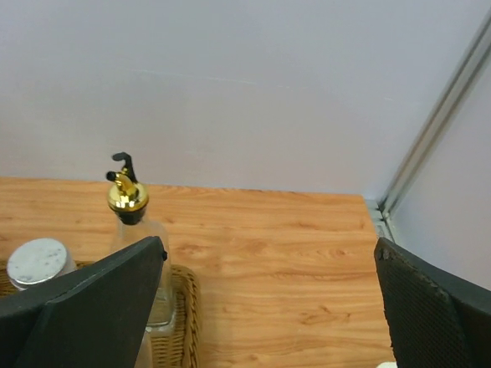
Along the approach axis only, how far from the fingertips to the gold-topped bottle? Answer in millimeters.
122 millimetres
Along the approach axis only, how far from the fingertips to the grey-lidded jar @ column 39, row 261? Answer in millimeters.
112 millimetres
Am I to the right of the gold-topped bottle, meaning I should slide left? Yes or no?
yes
